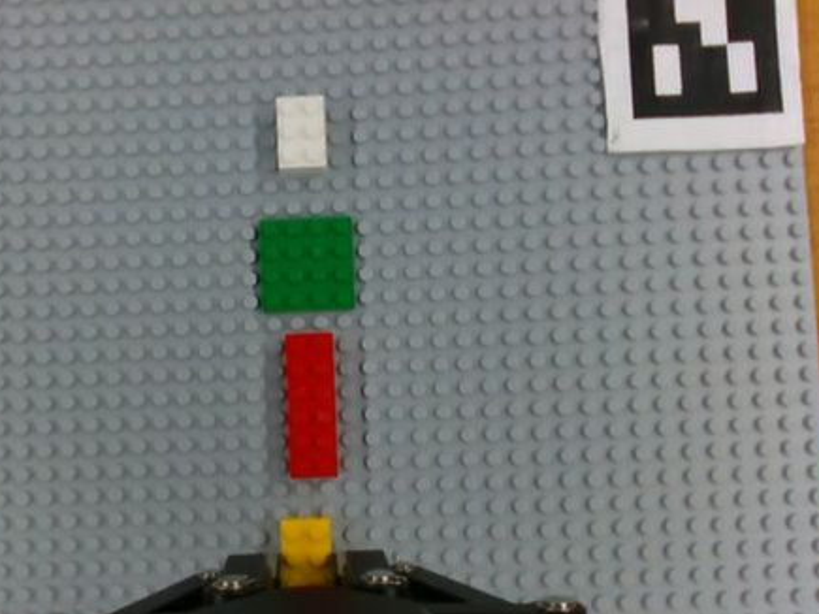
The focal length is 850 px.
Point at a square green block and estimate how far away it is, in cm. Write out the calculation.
Location: (307, 266)
Opposite edges: (258, 266), (354, 263)
Span in pixels = sqrt((354 - 258)^2 + (266 - 263)^2) = 96 px
Real span: about 3.2 cm
Depth = focal length * real span / span in pixels = 850 * 3.2 / 96 = 28.3 cm
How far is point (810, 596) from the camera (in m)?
0.273
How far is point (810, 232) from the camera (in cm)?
28.3
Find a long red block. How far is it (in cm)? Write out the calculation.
Location: (311, 405)
Opposite edges: (308, 334), (314, 477)
Span in pixels = sqrt((314 - 308)^2 + (477 - 334)^2) = 143 px
Real span: about 4.7 cm
Depth = focal length * real span / span in pixels = 850 * 4.7 / 143 = 27.9 cm
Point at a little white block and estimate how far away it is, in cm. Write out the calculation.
Location: (302, 132)
Opposite edges: (299, 97), (303, 170)
Span in pixels = sqrt((303 - 299)^2 + (170 - 97)^2) = 73 px
Real span: about 2.4 cm
Depth = focal length * real span / span in pixels = 850 * 2.4 / 73 = 27.9 cm
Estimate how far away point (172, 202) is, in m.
0.293
